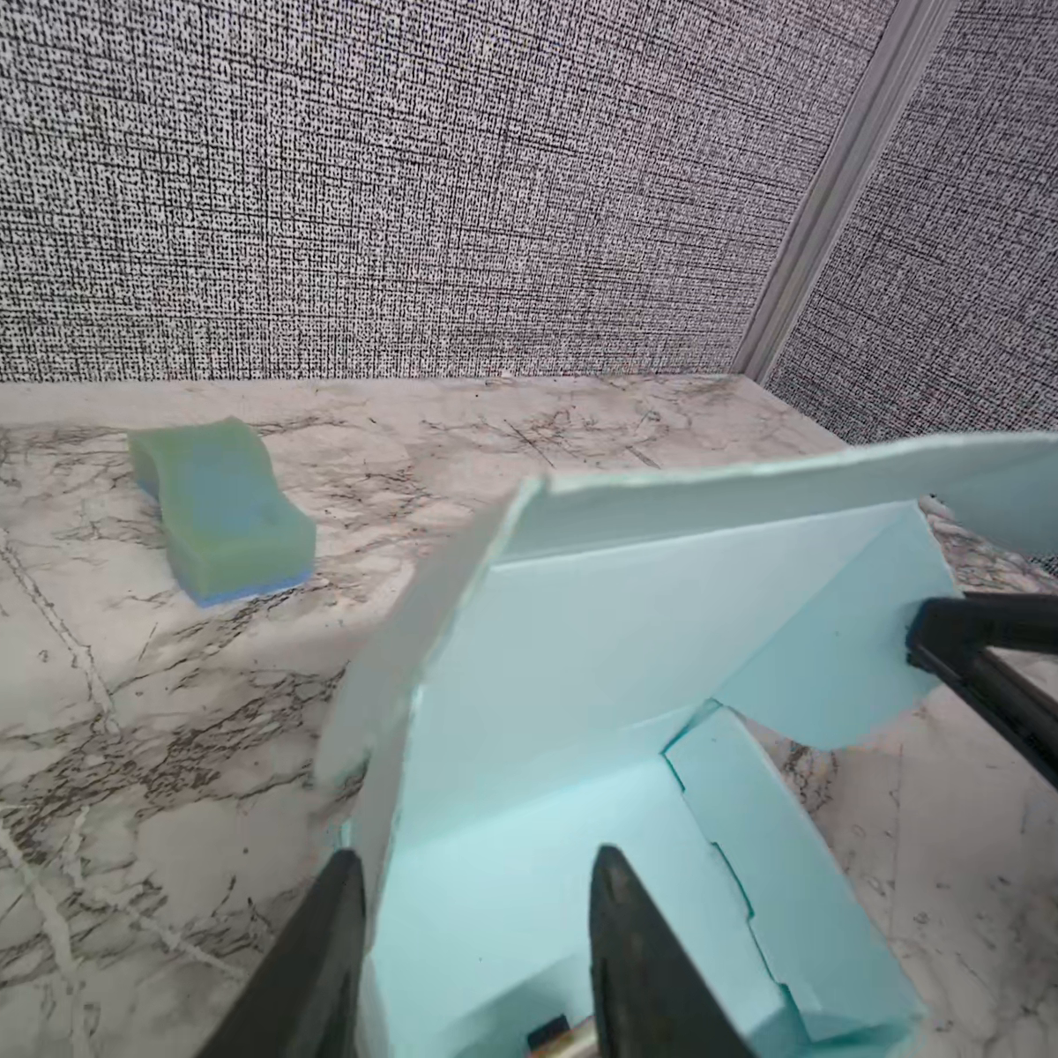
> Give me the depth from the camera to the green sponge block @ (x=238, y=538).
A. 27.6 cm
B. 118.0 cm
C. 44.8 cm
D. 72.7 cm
A
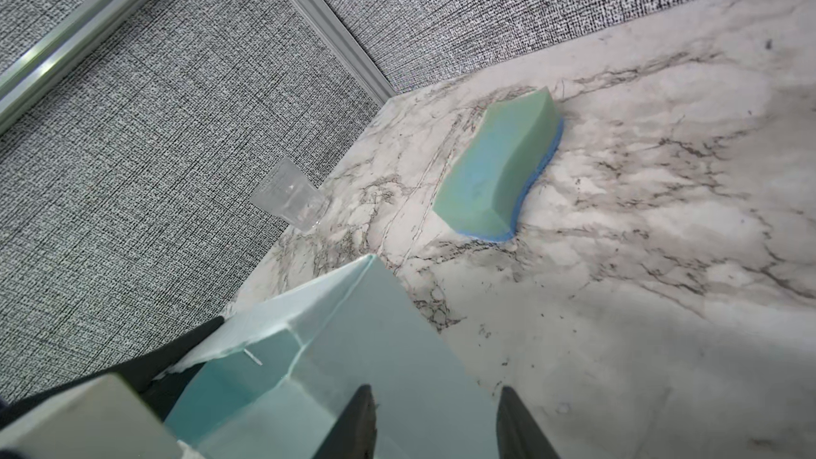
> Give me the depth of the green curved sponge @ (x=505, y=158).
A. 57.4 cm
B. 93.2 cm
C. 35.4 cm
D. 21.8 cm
D
